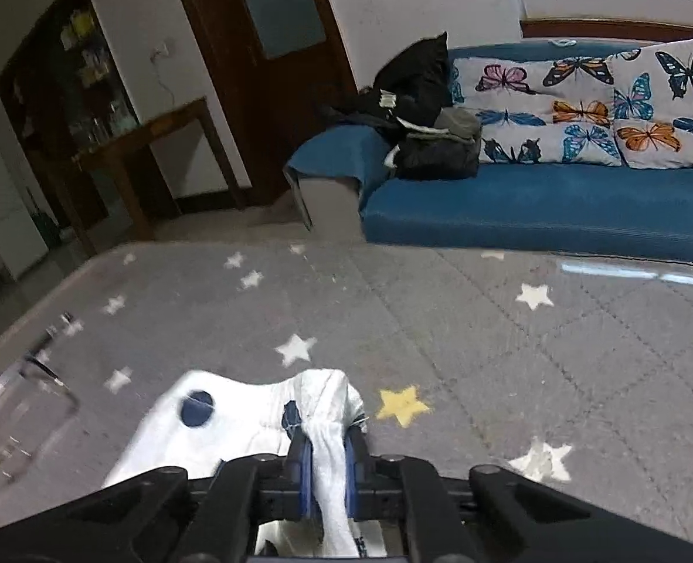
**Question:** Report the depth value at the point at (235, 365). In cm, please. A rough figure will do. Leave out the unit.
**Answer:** 27

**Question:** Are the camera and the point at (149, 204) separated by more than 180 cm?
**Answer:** yes

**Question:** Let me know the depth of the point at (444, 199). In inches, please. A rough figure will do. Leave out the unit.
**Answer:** 46

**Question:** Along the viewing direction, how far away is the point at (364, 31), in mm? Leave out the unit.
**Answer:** 1760

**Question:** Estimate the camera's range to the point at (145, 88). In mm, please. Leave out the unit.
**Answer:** 2527

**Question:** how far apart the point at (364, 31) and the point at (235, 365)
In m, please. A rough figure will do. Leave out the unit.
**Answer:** 1.92

